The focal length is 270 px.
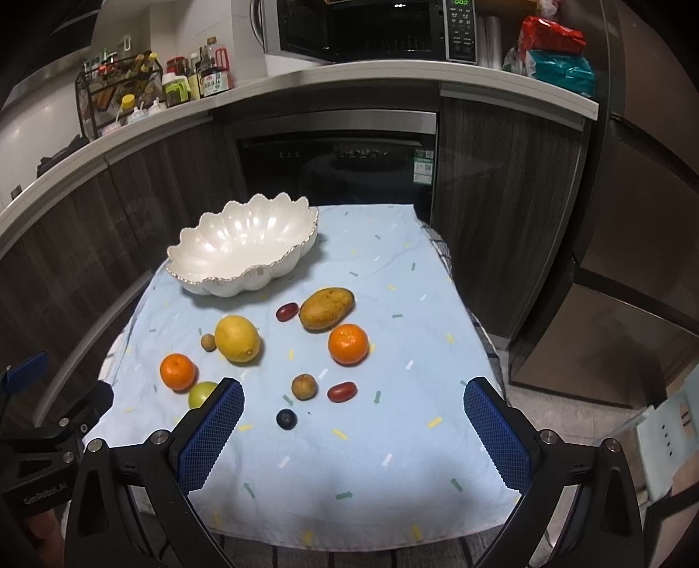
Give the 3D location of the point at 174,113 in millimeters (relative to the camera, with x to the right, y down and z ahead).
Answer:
(-460, -484, 452)

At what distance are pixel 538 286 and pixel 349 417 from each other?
62.6cm

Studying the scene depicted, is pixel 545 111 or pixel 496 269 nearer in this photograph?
pixel 545 111

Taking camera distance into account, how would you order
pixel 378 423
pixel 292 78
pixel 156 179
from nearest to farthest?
pixel 378 423, pixel 292 78, pixel 156 179

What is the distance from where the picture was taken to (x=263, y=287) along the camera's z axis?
1.247 feet

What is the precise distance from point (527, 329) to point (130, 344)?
93.6 cm

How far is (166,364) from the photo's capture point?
25.9 cm

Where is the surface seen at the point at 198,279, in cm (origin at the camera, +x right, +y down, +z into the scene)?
(-26.7, -3.6, 40.9)

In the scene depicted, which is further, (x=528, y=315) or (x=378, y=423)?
(x=528, y=315)

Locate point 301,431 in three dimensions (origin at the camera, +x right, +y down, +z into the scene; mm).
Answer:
(-50, 128, 239)

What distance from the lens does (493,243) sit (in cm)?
58.5

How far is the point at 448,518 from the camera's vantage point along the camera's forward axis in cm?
16.7

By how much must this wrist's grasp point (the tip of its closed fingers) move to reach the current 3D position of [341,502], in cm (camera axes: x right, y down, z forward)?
(-1.1, 13.8, 5.7)

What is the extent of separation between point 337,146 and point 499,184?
1.281 feet

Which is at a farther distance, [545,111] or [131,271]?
[131,271]

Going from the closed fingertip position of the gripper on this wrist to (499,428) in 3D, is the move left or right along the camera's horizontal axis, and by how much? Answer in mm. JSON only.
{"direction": "right", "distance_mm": 49}

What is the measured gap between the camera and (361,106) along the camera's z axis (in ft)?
1.60

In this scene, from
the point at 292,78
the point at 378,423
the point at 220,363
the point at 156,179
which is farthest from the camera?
the point at 156,179

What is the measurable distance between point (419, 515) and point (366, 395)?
136 mm

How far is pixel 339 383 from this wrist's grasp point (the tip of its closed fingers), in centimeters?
16.0

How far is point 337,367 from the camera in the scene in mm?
295

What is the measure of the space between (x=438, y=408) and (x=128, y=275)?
0.74m

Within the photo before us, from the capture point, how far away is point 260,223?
1.696 feet

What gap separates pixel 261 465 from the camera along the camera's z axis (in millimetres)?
212

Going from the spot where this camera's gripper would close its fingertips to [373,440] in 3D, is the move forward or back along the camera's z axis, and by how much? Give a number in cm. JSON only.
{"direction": "forward", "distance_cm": 10.0}

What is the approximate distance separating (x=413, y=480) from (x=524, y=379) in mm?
687

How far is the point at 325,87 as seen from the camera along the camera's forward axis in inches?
18.75
